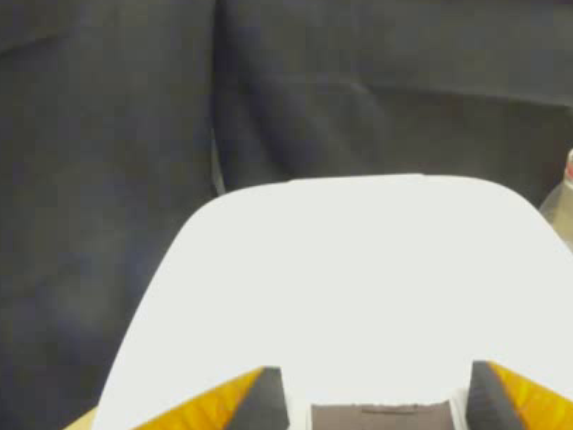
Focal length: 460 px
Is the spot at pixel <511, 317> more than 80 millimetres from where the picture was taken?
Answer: Yes
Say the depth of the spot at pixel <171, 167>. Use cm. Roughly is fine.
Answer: 82 centimetres
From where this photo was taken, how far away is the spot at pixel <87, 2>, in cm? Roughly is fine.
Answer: 60 centimetres
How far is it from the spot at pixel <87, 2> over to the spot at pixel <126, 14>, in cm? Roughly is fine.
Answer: 8 centimetres
